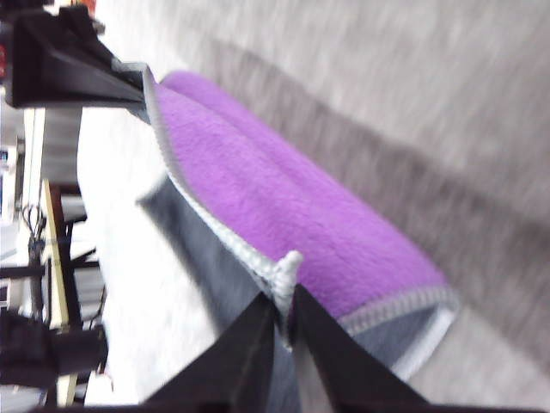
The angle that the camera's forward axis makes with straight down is 55 degrees.
